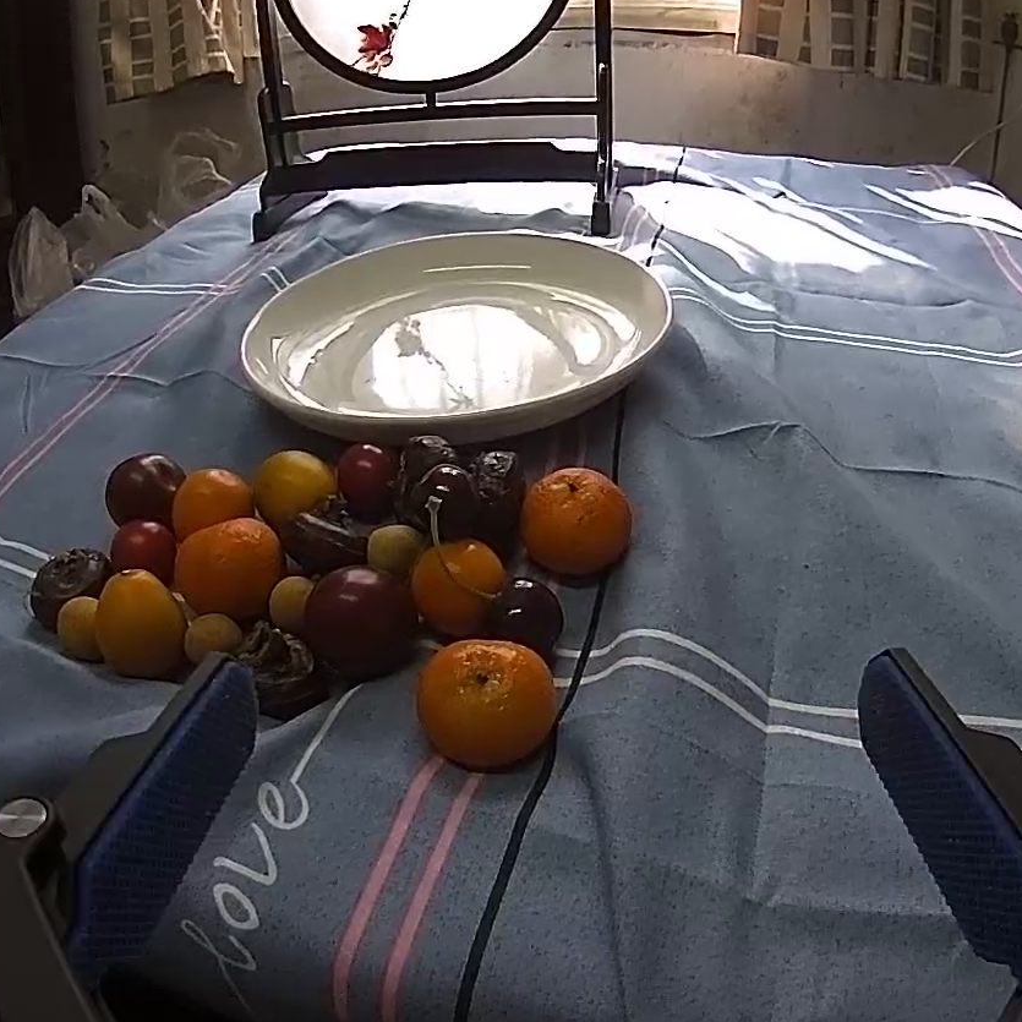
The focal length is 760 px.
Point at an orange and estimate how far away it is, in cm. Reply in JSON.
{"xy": [484, 698], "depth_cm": 21.4}
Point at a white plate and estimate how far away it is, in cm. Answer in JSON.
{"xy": [470, 334], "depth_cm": 46.6}
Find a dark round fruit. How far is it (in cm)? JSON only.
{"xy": [361, 621], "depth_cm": 24.4}
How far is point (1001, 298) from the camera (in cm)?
50.8
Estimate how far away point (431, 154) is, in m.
0.710
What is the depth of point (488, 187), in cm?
78.1
